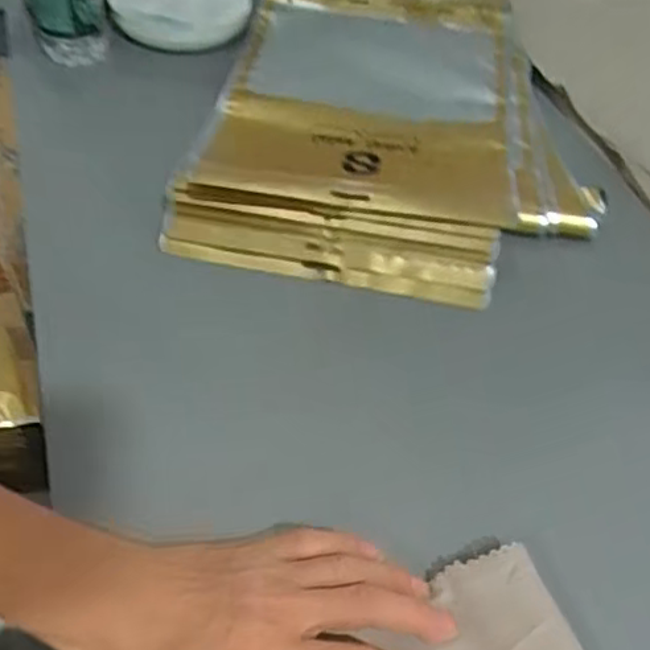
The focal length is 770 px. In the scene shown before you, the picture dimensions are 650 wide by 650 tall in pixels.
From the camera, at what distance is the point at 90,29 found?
2.405 feet

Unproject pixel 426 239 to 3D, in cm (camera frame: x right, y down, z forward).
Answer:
(7.5, -6.2, 56.6)

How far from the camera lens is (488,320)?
57.2cm

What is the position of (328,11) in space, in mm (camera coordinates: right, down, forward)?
(5, -309, 783)

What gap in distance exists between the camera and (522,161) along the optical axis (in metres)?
0.652

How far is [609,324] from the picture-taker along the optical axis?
0.574m

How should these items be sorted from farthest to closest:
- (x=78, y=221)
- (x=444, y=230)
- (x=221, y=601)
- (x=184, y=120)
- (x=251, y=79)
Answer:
(x=78, y=221), (x=184, y=120), (x=251, y=79), (x=444, y=230), (x=221, y=601)

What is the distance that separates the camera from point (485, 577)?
386mm

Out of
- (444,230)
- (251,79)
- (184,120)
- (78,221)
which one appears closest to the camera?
(444,230)

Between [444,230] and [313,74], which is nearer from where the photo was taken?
[444,230]

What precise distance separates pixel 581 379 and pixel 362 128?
273mm

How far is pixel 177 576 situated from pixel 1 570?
75mm

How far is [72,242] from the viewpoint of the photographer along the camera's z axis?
104.1 cm

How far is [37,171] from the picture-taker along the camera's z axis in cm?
94.9

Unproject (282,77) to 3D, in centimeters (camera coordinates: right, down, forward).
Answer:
(-4.0, -24.2, 77.6)

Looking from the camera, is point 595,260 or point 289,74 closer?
point 595,260

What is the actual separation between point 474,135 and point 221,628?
1.541ft

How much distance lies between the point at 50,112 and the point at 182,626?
0.661 m

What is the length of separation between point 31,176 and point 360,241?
55.2 cm

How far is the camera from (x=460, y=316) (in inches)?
22.47

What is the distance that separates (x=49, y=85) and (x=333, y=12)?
291mm

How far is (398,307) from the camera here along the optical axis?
1.890 ft

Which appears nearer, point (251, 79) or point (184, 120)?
point (251, 79)
